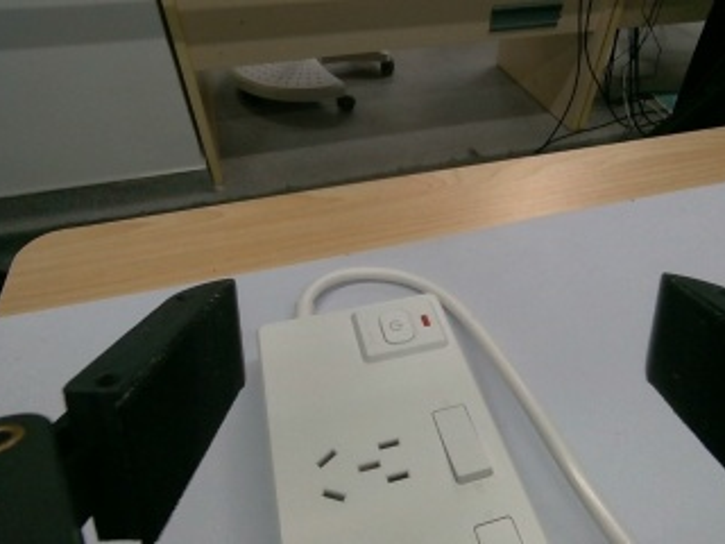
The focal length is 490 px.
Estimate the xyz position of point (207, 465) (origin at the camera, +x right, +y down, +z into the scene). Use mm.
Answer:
(-64, 81, 209)

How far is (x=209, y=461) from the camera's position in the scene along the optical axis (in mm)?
210

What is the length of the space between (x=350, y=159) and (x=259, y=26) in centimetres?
44.7

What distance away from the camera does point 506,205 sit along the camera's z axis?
14.16 inches

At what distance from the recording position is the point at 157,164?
1348mm

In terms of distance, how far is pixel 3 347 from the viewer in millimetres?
253

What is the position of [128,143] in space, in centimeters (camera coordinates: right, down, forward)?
(-59.6, -32.7, 129.2)

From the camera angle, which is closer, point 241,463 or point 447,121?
point 241,463

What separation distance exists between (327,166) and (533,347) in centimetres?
128.2

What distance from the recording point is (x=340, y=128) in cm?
161.8

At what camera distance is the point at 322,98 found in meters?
1.65

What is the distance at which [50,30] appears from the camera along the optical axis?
1.09m

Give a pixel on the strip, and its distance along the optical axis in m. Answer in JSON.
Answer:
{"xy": [402, 443], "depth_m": 0.185}

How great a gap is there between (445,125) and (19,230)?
124.8cm

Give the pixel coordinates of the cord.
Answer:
(504, 366)

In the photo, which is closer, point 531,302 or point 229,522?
point 229,522

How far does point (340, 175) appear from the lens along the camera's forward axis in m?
1.43

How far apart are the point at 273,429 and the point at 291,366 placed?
29 mm

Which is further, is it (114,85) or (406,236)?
(114,85)
